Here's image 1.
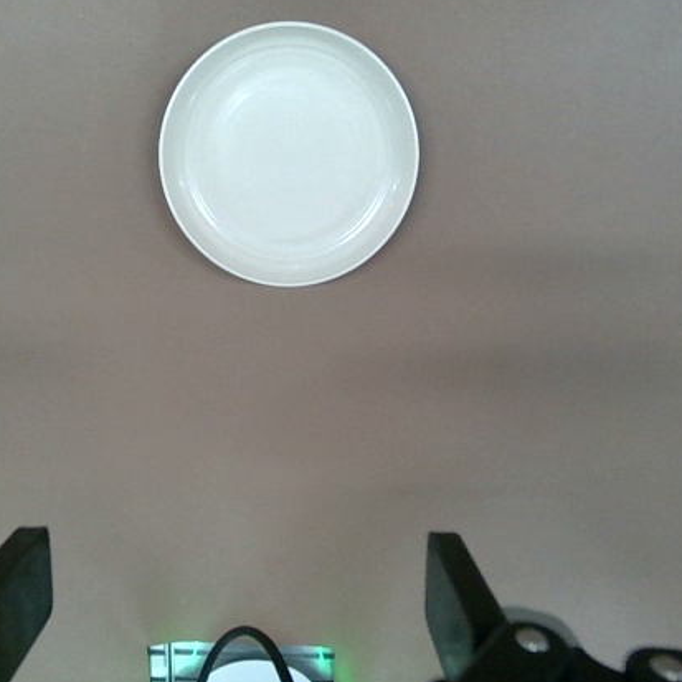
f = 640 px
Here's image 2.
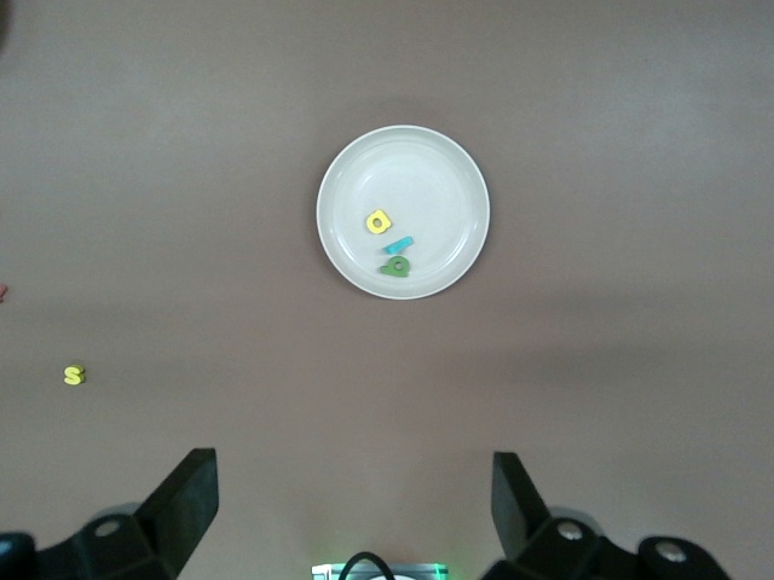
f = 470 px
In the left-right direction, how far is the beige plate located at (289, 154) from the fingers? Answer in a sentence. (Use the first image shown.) That's 17 millimetres to the right.
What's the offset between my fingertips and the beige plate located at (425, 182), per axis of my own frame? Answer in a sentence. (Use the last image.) The beige plate located at (425, 182) is 56 millimetres to the right, 142 millimetres up and 403 millimetres forward.
